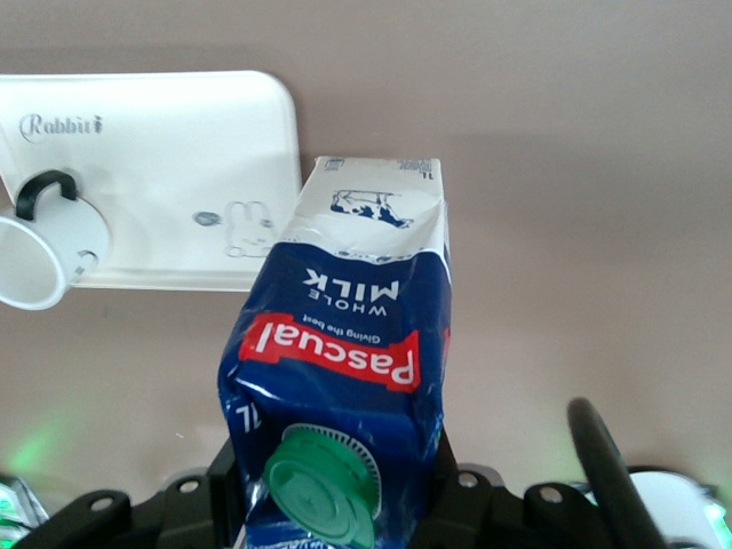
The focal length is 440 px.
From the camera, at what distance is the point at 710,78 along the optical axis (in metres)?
0.35

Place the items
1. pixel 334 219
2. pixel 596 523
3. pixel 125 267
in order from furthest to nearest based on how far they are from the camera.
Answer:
pixel 125 267 → pixel 334 219 → pixel 596 523

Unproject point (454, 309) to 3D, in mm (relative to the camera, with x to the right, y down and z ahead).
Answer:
(94, 36, 487)

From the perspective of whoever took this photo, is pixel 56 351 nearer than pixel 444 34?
No

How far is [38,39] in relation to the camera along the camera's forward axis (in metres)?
0.39

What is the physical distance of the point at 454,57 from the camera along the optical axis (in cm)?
36.7

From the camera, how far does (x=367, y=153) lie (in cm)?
41.4

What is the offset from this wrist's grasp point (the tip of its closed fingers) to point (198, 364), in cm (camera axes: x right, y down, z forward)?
(-20.7, 5.3, 40.1)

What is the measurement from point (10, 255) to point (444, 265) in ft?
1.50

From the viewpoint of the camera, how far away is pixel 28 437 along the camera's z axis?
0.68 m

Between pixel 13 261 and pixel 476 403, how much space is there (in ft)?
1.72

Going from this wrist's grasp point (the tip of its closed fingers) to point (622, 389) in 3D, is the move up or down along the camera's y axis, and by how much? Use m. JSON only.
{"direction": "down", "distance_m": 0.073}

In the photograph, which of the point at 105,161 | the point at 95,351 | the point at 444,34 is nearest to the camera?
the point at 444,34

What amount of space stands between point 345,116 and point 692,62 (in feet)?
0.94

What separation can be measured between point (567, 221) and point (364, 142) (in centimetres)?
20.9

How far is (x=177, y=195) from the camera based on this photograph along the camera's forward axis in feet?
1.47

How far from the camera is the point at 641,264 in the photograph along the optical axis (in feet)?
1.44

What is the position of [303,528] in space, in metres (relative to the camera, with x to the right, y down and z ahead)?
(-0.018, 0.070, 0.122)

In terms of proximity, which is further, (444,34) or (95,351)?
(95,351)

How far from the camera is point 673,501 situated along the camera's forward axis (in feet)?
1.80

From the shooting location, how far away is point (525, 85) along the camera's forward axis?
37.2 centimetres

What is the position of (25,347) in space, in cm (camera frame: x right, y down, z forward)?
(-45.5, 9.4, 58.1)

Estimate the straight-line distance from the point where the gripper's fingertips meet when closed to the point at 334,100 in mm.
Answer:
316

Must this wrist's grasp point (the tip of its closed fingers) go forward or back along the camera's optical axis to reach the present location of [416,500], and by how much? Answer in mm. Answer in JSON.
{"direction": "back", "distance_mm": 47}

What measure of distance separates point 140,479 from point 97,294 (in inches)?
13.89

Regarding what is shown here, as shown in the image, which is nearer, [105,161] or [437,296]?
[437,296]

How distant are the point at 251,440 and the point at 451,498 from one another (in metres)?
0.06
